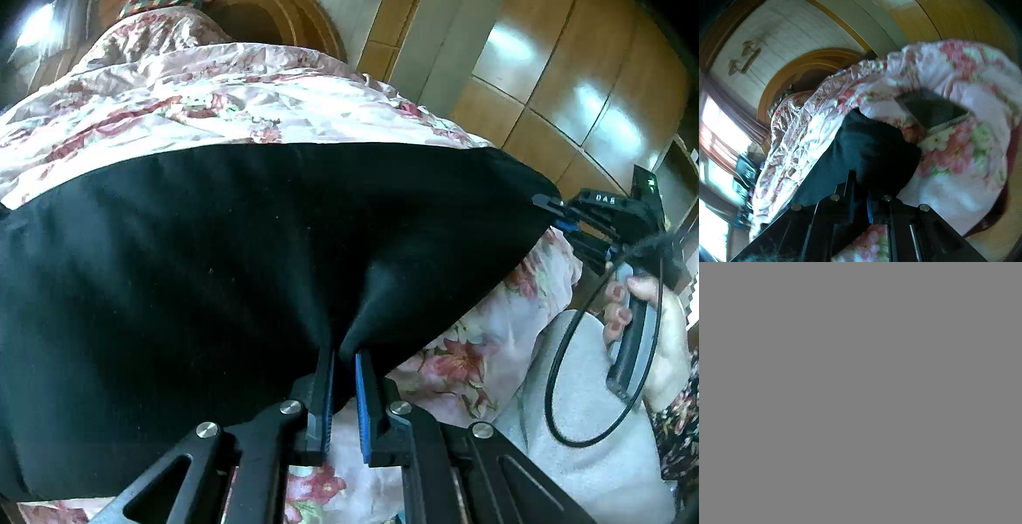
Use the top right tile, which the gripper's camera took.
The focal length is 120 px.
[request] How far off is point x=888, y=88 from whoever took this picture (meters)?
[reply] 0.266m
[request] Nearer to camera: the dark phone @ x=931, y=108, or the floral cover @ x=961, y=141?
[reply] the floral cover
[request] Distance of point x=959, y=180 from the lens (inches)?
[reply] 3.5in
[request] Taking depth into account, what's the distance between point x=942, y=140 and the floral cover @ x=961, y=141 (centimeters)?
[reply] 2.3cm
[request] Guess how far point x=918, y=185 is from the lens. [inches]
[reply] 4.6in
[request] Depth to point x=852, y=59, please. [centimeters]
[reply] 163.8cm
